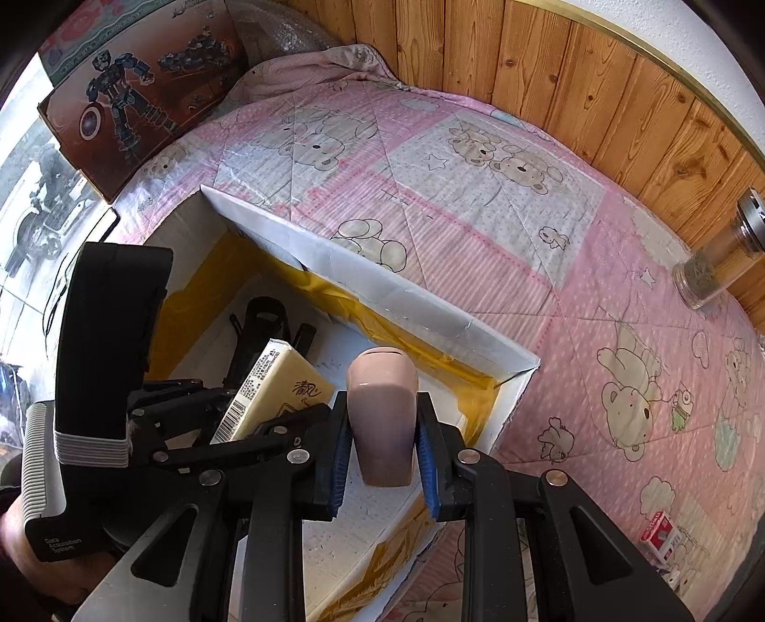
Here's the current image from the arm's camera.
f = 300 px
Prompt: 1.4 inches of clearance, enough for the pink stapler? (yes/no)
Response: Yes.

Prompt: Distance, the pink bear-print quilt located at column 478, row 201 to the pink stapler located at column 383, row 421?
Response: 10.7 inches.

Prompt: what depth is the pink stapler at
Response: 3.8 inches.

